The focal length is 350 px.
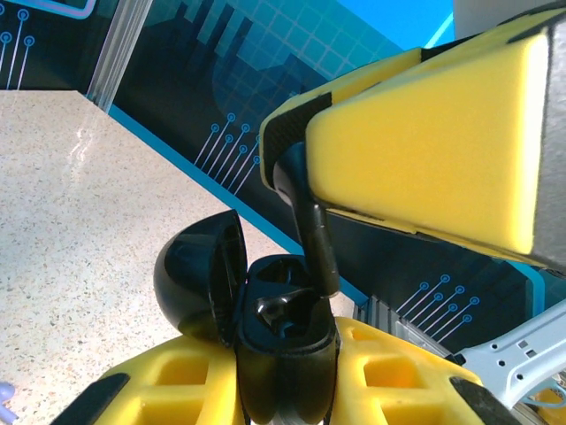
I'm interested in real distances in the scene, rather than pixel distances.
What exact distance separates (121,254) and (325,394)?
0.43 m

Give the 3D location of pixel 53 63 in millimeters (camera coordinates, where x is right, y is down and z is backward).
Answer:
(-413, -267, -613)

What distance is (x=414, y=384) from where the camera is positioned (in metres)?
0.07

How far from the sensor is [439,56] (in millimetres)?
71

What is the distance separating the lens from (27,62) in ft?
1.88

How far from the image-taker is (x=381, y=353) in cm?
7.0

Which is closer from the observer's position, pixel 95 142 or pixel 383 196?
pixel 383 196

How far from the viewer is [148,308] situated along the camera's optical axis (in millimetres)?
399

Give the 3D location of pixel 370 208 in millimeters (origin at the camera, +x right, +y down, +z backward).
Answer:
(15, -1, -60)

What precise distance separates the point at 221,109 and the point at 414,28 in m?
0.38

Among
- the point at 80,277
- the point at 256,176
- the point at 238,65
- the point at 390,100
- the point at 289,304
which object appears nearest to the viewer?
the point at 390,100

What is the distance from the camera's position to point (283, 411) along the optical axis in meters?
0.07

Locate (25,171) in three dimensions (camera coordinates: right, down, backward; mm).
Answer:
(-342, -54, -452)

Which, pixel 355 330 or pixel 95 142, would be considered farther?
pixel 95 142

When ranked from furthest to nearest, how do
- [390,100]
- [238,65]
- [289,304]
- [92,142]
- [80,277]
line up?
[238,65] → [92,142] → [80,277] → [289,304] → [390,100]

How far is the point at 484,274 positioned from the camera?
25.85 inches

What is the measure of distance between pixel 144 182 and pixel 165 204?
58mm

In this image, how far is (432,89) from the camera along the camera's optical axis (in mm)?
54

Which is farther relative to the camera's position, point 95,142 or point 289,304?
point 95,142

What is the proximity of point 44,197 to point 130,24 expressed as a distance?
421mm

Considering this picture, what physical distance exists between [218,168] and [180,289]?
2.281 ft

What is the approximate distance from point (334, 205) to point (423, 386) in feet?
0.12

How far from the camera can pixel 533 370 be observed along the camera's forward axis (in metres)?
0.35
